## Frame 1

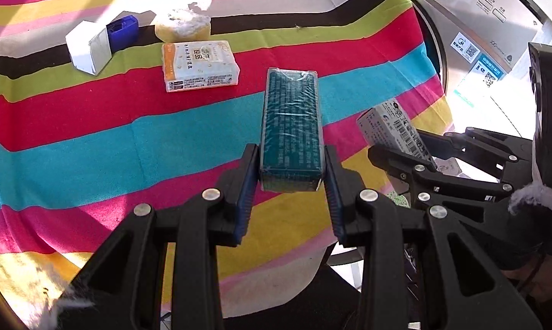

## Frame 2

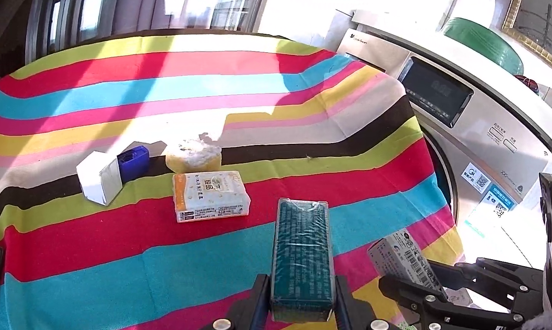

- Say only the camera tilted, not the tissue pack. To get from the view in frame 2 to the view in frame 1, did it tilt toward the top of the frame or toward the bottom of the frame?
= toward the bottom of the frame
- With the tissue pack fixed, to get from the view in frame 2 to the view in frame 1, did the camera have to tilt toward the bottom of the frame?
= yes
